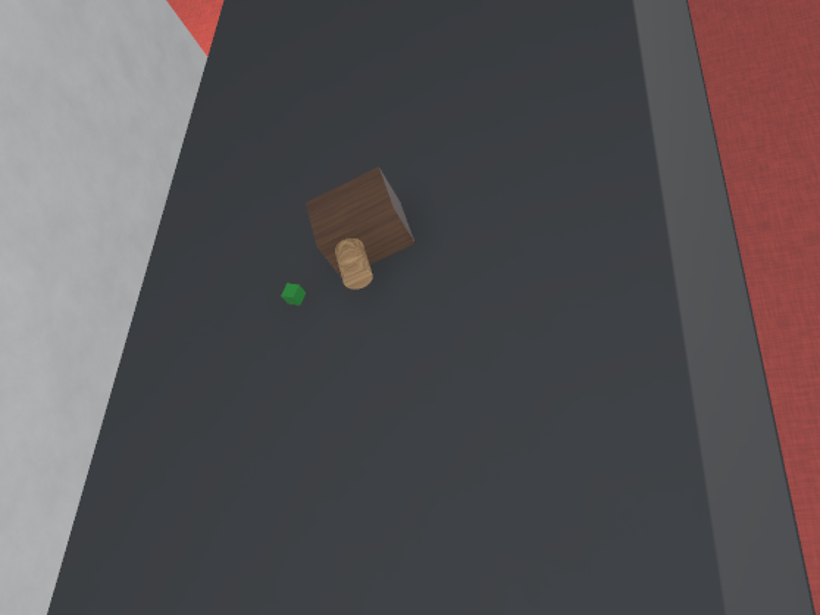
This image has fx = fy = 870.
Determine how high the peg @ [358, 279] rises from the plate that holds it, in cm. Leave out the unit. 5
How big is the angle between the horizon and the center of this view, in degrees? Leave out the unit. 51
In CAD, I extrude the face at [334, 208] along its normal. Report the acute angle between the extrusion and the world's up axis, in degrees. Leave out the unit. 0
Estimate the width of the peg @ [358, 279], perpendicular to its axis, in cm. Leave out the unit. 4
